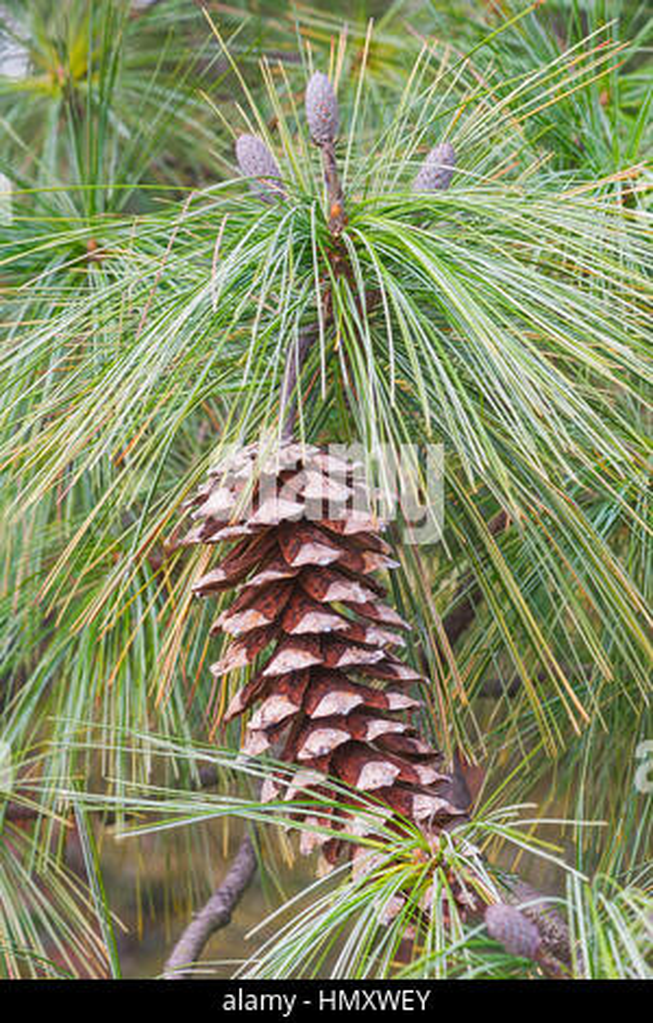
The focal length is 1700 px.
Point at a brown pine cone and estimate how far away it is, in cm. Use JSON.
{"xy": [316, 634], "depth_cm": 58.1}
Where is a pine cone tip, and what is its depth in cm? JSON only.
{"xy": [323, 109], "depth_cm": 58.4}
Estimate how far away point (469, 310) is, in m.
0.559
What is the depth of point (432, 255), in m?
0.566
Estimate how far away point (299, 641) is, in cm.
57.8
